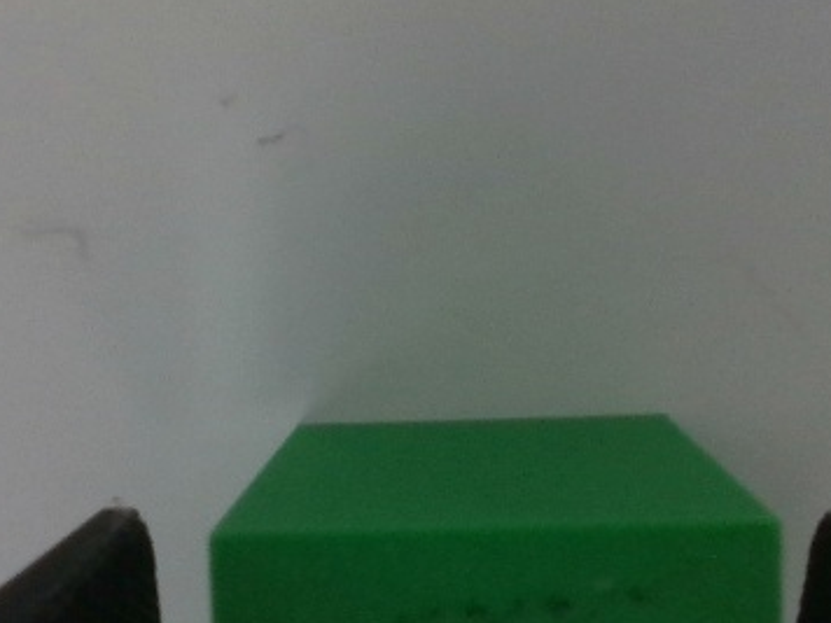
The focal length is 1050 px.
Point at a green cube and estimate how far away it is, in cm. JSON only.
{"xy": [493, 577], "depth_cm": 10.0}
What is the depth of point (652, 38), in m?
0.142
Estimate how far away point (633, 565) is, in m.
0.100
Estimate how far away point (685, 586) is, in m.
0.100
